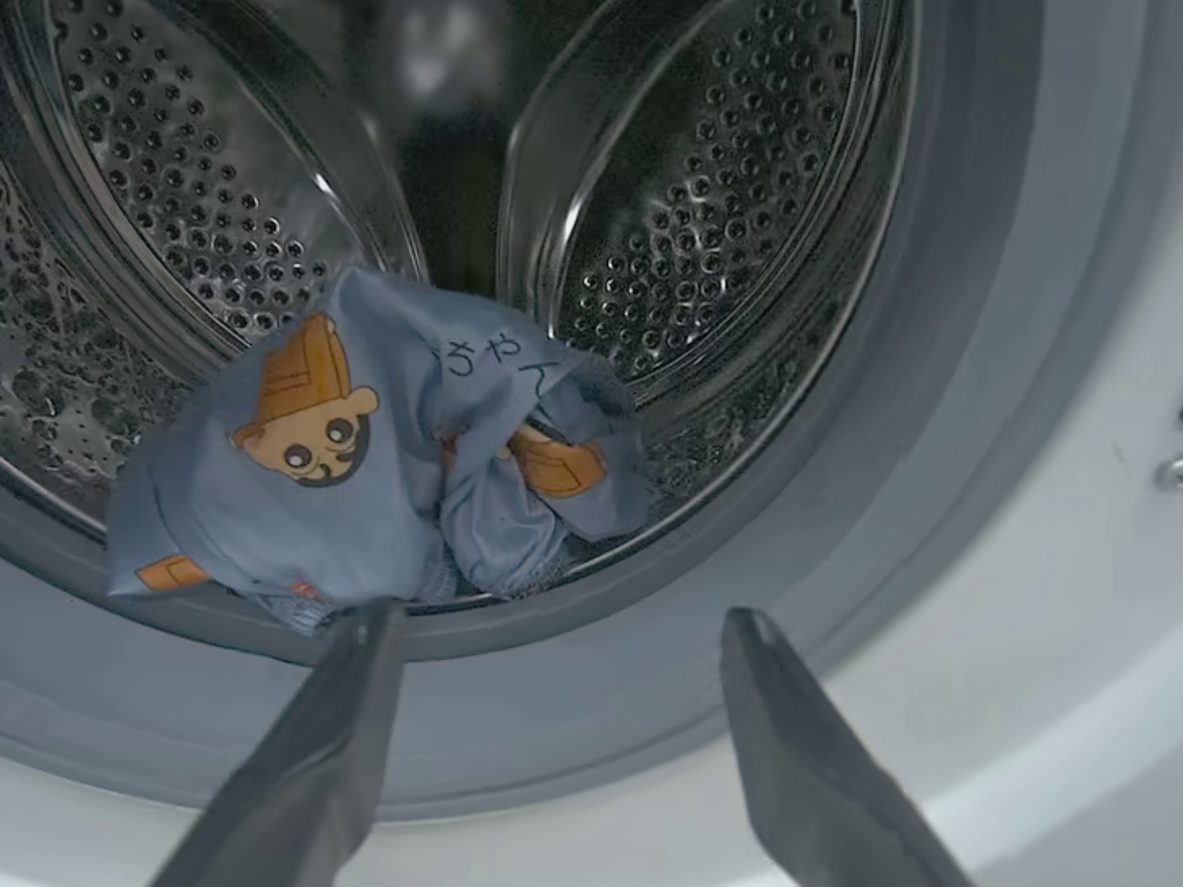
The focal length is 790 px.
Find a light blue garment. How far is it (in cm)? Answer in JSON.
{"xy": [292, 490], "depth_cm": 23.6}
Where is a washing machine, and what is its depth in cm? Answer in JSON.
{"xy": [1086, 279], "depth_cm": 13.4}
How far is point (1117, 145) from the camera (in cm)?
12.0
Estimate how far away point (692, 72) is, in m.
0.414
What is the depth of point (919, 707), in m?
0.204
